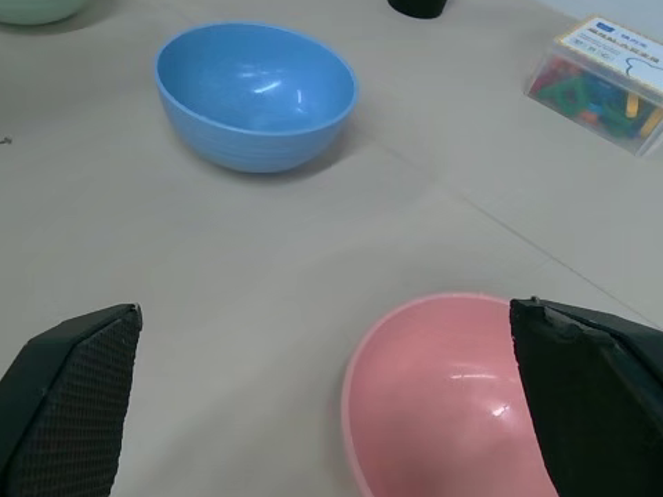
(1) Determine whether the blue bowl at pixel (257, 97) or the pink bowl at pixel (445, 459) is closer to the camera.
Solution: pink bowl
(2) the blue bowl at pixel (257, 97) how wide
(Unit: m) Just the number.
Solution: 0.128
